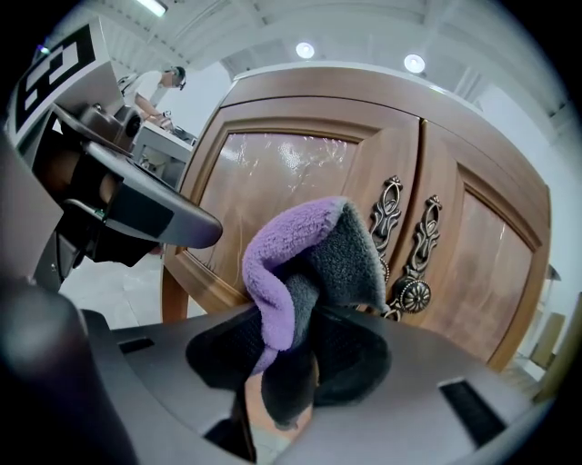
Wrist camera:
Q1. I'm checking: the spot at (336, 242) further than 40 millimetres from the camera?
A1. Yes.

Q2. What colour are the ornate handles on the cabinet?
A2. Dark bronze or dark metallic

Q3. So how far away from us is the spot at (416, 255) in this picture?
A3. Roughly 76 millimetres.

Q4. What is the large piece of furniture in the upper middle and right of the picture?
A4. A wooden cabinet

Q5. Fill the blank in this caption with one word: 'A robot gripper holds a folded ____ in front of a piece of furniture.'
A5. cloth

